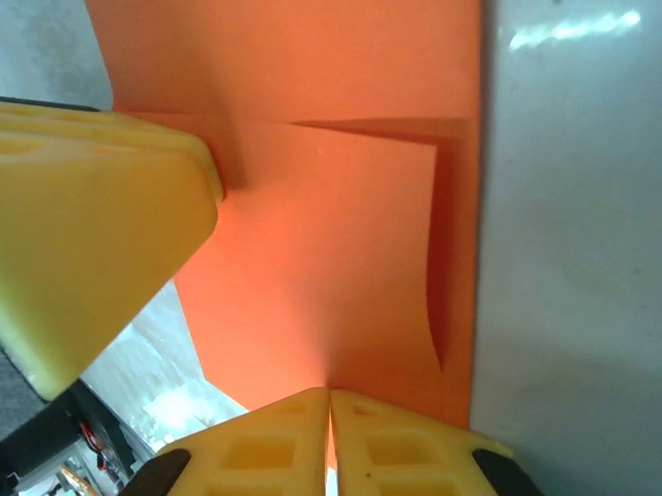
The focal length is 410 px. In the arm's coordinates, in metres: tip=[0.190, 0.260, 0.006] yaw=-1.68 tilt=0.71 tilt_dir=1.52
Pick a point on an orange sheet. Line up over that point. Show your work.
Orange sheet: at (350, 206)
Spot straight below the gripper: (335, 405)
Gap right in the picture ≈ 0.005 m
Gap up in the picture ≈ 0.051 m
Picture right, in the arm's axes = (cos(yaw), sin(yaw)) = (cos(-1.68), sin(-1.68)) = (-0.109, -0.994)
Picture up, in the arm's axes = (-sin(yaw), cos(yaw)) = (0.994, -0.109)
Move = gap right · picture right + gap up · picture up = 0.005 · (-0.109, -0.994) + 0.051 · (0.994, -0.109) = (0.050, -0.011) m
Target = tip + move = (0.190, 0.260) + (0.050, -0.011) = (0.240, 0.249) m
Distance to move = √(0.050² + (-0.011)²) = 0.051 m
Lined up before moving (within 0.02 m)? 0.051 ≥ 0.02, so no
